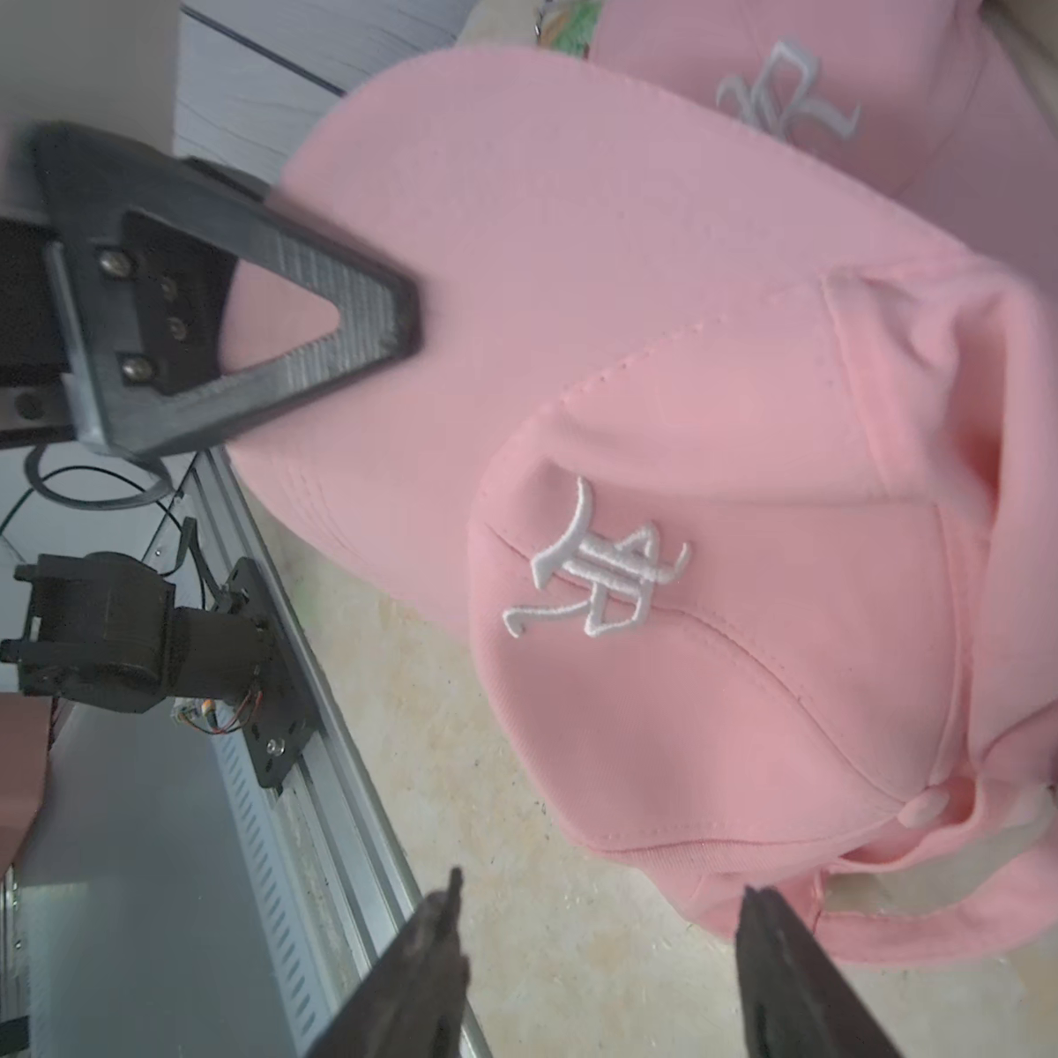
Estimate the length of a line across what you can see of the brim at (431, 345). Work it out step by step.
Actual span: about 15.4 cm
Endpoints: (245, 483), (736, 121)
Apparent span = sqrt((736 - 245)^2 + (483 - 121)^2) = 610 px
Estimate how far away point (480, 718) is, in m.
0.338
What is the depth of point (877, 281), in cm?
10.1
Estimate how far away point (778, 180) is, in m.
0.106
